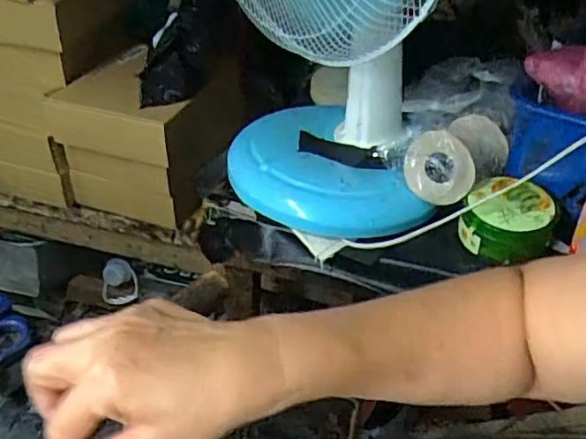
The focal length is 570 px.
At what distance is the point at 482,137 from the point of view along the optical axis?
0.713m

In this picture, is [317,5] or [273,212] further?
[273,212]

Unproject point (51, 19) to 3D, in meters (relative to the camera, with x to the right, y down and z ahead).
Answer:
(-0.355, -0.294, 0.841)

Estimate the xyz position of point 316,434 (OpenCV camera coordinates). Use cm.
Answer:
(1.5, 13.6, 36.2)

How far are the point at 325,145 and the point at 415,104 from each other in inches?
5.06

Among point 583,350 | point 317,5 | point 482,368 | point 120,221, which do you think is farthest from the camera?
point 120,221

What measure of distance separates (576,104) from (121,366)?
2.005ft

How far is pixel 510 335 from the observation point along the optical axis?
0.359m

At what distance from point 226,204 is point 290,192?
0.092 metres

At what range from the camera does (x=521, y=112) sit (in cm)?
66.1

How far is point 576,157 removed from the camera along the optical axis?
2.004ft

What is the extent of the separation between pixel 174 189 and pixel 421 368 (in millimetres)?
650

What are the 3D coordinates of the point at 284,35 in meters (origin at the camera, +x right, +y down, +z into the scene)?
(-0.009, -0.193, 0.600)

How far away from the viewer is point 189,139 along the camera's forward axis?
0.890 meters

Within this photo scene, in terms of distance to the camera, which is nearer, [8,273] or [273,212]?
[273,212]

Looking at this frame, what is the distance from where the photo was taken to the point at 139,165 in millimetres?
895

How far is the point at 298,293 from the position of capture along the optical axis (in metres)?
0.991

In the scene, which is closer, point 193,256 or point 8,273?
point 193,256

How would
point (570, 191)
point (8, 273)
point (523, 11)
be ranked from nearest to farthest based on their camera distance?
1. point (570, 191)
2. point (8, 273)
3. point (523, 11)

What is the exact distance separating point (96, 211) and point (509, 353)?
839 mm

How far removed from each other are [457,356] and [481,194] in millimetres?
358

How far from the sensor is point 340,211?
2.217ft

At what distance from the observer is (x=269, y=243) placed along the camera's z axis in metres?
0.713
